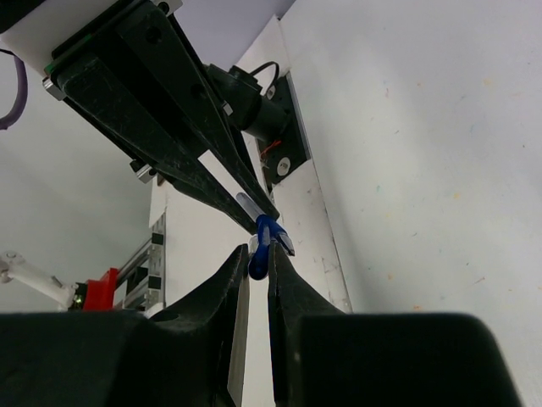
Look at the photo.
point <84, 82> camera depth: 15.1 centimeters
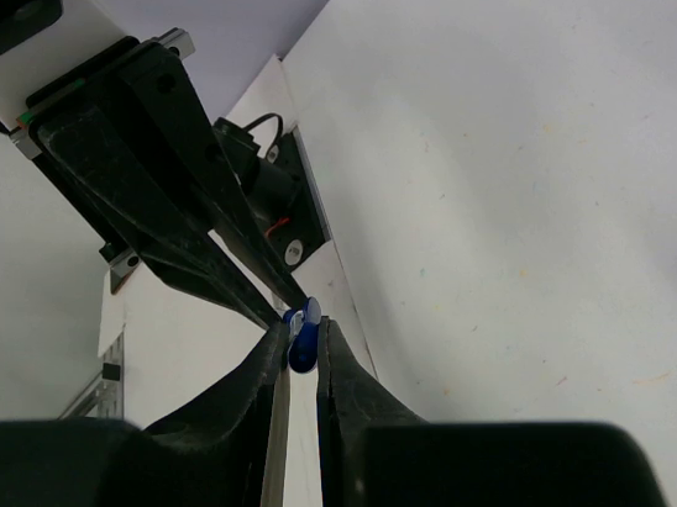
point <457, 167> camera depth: 40.7 centimeters
